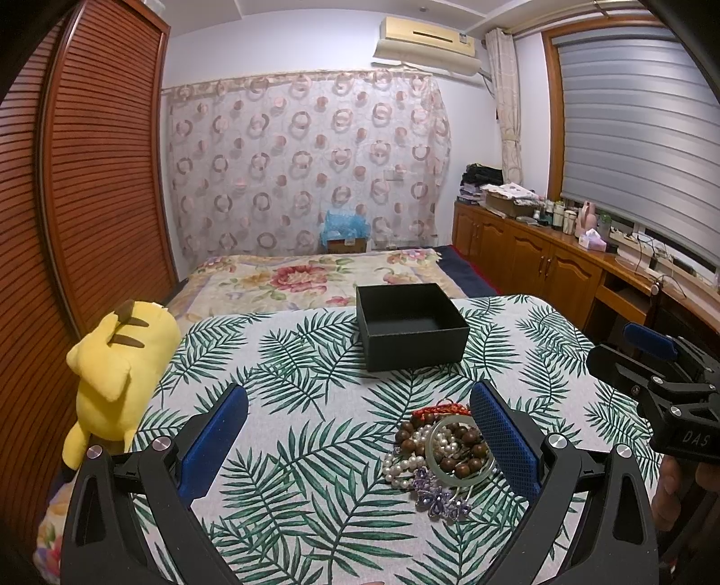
### I need to know which is nearer the camera, the surface at (527, 200) or the surface at (359, 132).
[A] the surface at (359, 132)
[B] the surface at (527, 200)
B

### Does the surface at (211, 437) sit beyond the 0.046 m mark from the camera?
[A] No
[B] Yes
B

### What is the Euclidean distance between the surface at (527, 200) and the surface at (240, 100)?
[A] 3.2 m
[B] 2.2 m
B

### Depth order question: does the surface at (444, 208) come after the surface at (321, 176) going away from the camera?
[A] Yes
[B] No
A

